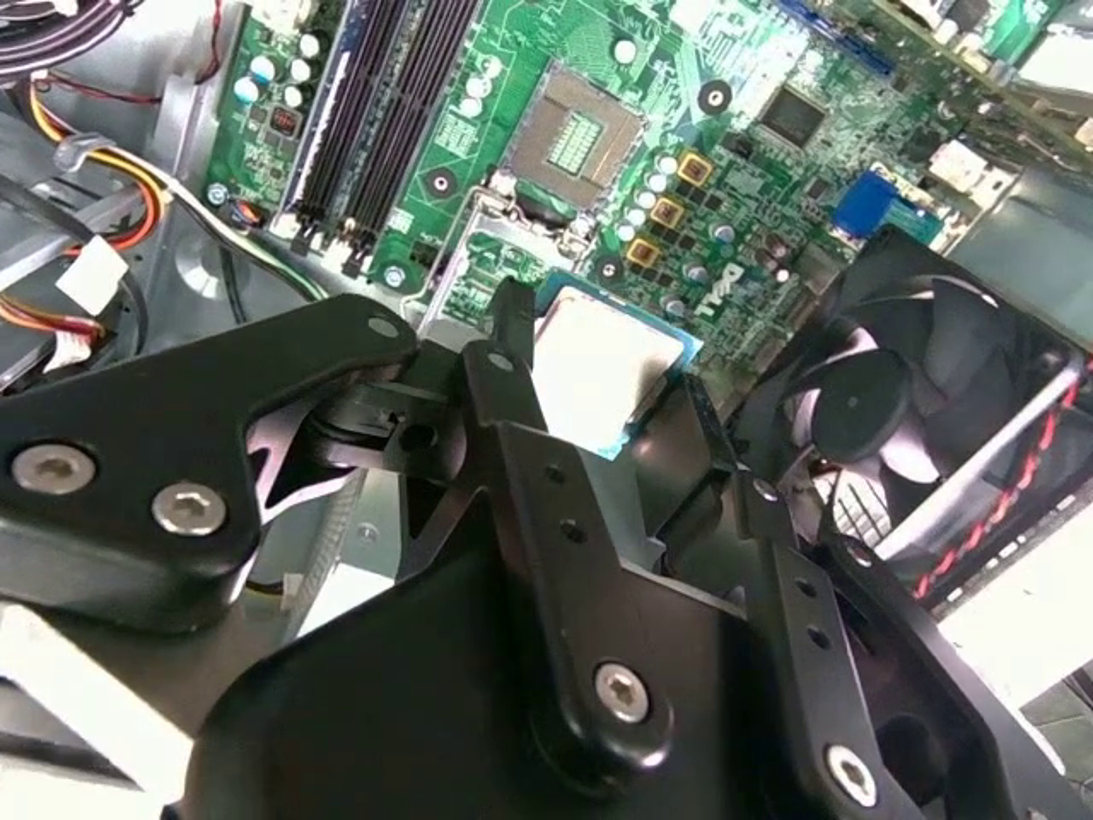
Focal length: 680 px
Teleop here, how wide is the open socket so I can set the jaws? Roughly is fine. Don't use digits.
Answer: forty millimetres
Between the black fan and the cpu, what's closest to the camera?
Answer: the cpu
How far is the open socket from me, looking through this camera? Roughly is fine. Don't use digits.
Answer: two hundred forty-nine millimetres
